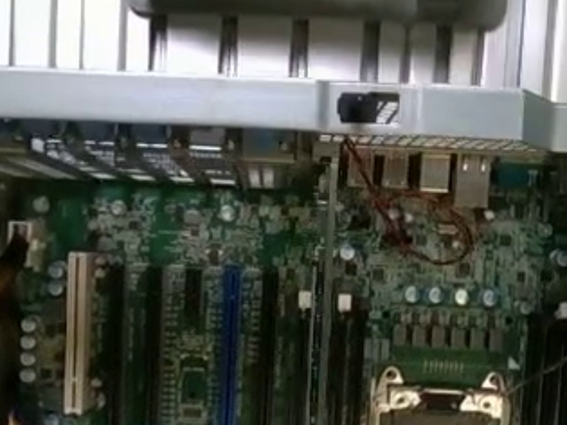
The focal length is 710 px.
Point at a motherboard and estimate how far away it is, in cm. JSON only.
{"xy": [220, 334], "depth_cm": 38.7}
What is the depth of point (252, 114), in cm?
22.8
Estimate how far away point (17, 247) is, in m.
0.330
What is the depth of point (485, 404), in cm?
38.3
